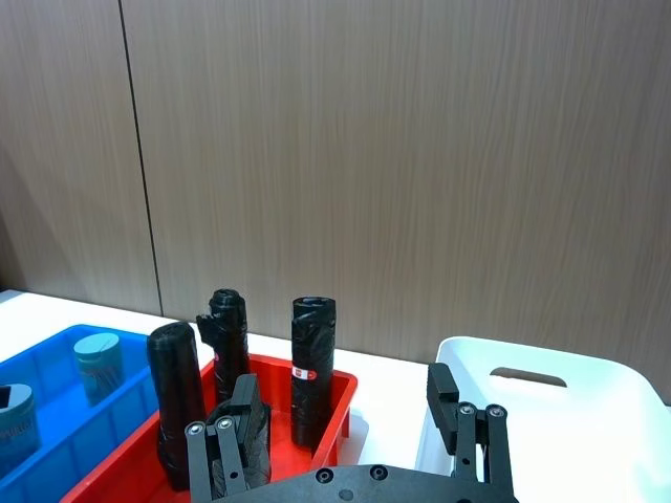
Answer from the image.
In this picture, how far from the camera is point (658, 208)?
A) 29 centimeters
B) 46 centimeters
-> B
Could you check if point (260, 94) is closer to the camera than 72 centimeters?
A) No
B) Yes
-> B
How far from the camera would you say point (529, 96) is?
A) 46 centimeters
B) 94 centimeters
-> A
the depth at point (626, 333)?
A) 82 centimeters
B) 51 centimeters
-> B
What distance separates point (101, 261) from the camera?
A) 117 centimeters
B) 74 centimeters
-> B
